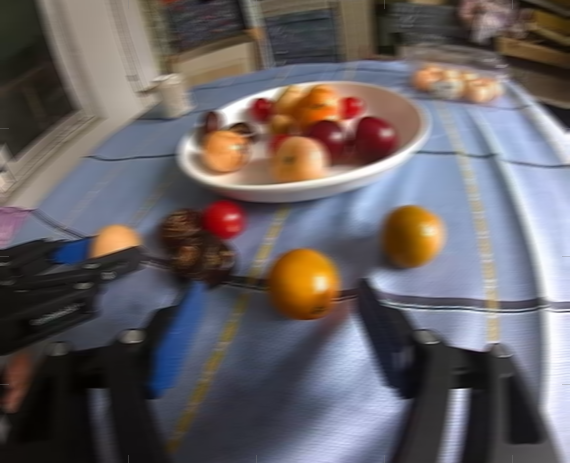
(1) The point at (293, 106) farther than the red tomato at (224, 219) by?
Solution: It's 102 mm farther away.
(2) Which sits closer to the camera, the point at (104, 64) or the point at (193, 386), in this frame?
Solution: The point at (193, 386).
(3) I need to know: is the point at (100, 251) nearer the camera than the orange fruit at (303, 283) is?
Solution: No
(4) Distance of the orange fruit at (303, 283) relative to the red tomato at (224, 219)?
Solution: Straight line: 87 mm.
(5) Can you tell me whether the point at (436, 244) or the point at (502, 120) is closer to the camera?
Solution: The closer one is the point at (436, 244).
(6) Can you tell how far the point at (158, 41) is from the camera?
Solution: Roughly 1242 mm.
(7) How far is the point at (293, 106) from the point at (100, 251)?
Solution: 255 mm or so.
